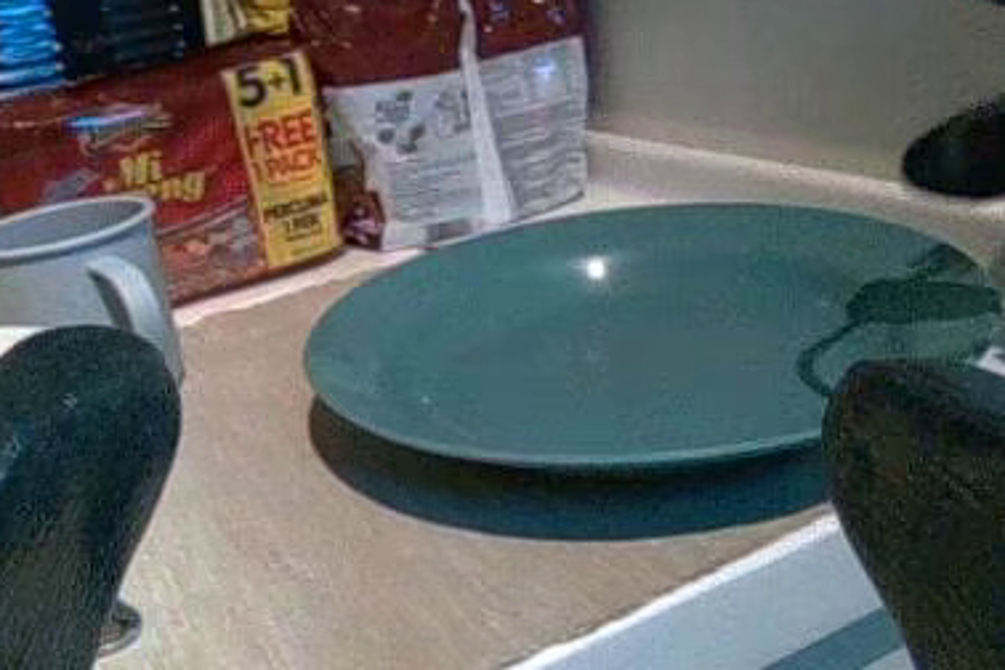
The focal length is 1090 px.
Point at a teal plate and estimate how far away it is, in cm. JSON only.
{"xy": [642, 338], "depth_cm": 42.3}
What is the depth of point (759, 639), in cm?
30.8
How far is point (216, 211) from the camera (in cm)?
57.1
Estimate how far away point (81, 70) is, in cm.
71.8
